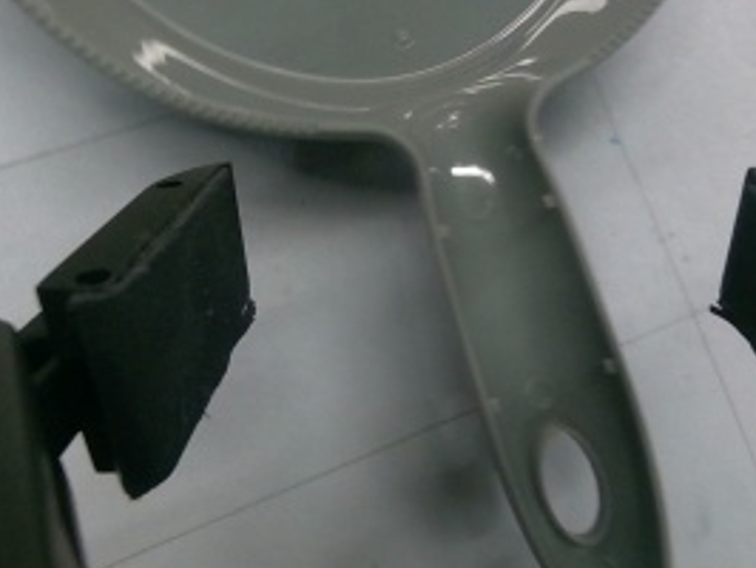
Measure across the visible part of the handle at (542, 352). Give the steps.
Actual size ≈ 2.8 cm
Edge pixels: (471, 374), (610, 332)
Size in pixels = √((610 - 471)² + (374 - 332)²) = 145 px
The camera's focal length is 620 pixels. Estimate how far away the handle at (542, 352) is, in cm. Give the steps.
Distance = focal length · actual size / size in pixels = 620 · 2.8 / 145 = 12.0 cm
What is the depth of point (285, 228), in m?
0.144
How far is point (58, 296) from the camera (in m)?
0.066
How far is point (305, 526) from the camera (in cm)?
13.3
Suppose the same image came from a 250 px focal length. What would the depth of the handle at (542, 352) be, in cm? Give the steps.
Distance = focal length · actual size / size in pixels = 250 · 2.8 / 145 = 4.8 cm
